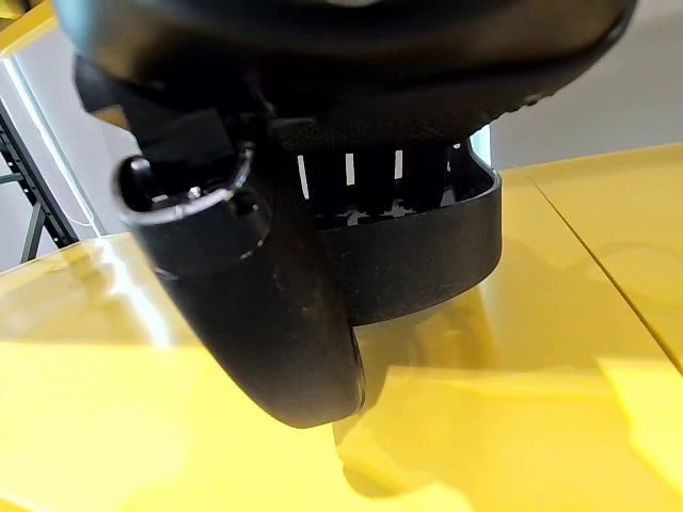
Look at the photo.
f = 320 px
From the lens, pixel 444,462 is about 4.0 inches away.
The picture puts pixel 437,214 at a depth of 3.0 inches.
The estimated depth of pixel 662,378 from the camera is 4.2 inches.
